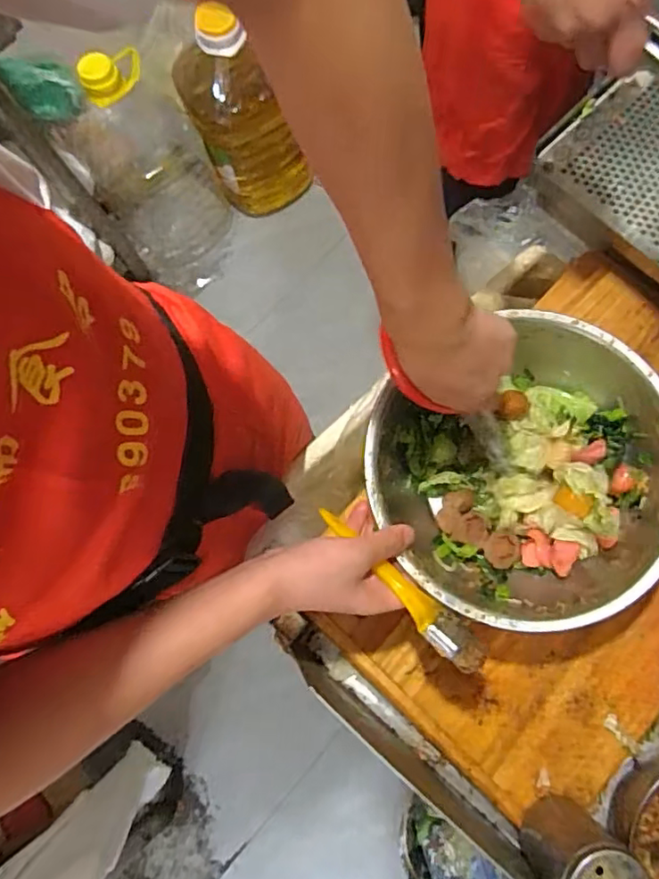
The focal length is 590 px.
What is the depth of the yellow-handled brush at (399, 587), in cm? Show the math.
Edge pixels: (319, 514), (478, 670)
Actual size parallel to the image plane ≈ 17.7 cm
Size in the image = sqrt((478 - 319)^2 + (670 - 514)^2) = 223 px
Distance = focal length * actual size / size in the image = 590 * 17.7 / 223 = 46.8 cm
